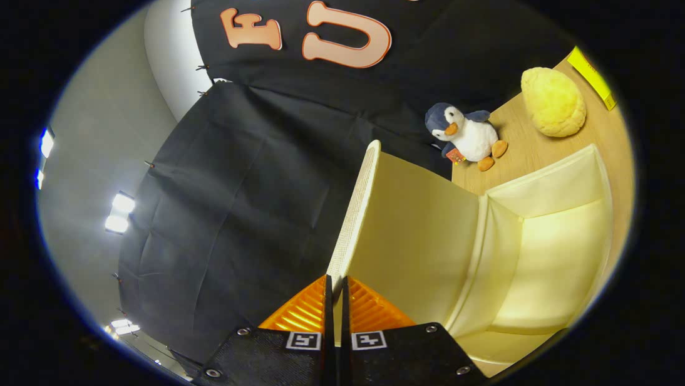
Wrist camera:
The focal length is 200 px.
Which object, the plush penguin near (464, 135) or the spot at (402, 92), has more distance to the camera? the spot at (402, 92)
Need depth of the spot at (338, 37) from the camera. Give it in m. 0.501 meters
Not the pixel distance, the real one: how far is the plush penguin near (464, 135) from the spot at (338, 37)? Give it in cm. 54.4 centimeters
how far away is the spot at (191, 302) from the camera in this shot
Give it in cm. 62.3 centimeters
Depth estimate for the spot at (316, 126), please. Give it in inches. 36.6 inches
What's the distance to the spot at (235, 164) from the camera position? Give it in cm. 88.8 centimeters
